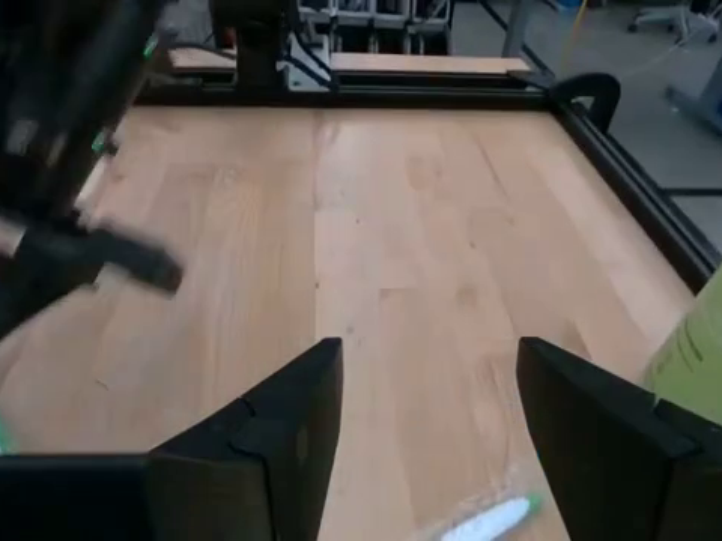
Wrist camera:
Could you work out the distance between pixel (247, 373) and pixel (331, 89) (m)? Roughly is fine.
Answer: The distance of pixel (247, 373) from pixel (331, 89) is about 0.39 metres.
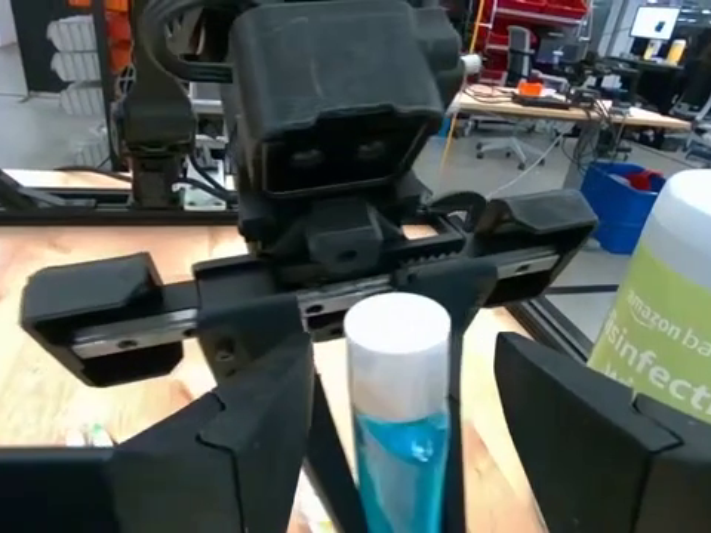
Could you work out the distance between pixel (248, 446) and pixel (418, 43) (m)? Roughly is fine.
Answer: The distance of pixel (248, 446) from pixel (418, 43) is about 0.10 metres.
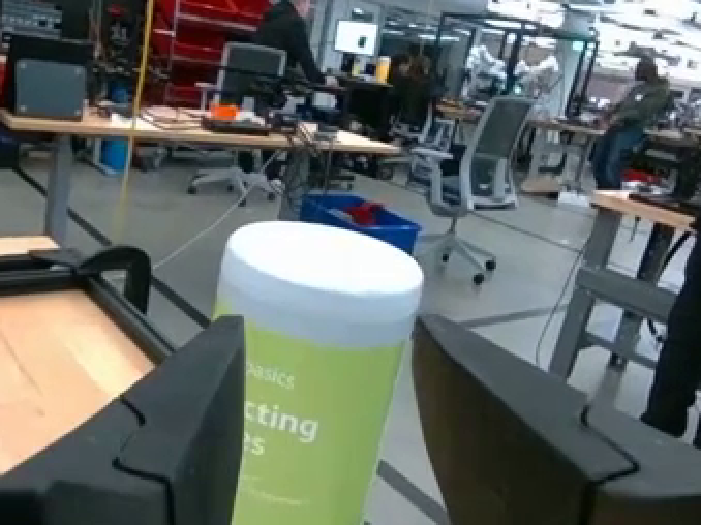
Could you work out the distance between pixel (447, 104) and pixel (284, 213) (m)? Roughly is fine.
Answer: The distance of pixel (447, 104) from pixel (284, 213) is about 2.49 metres.
